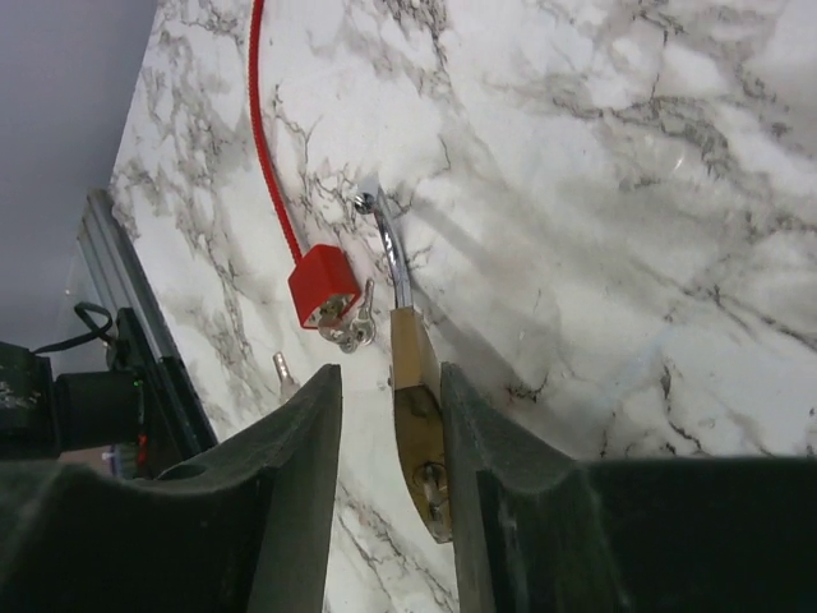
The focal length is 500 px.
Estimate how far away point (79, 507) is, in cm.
3.8
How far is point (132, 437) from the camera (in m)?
0.424
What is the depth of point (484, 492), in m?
0.067
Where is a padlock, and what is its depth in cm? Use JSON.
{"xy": [324, 287], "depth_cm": 24.2}
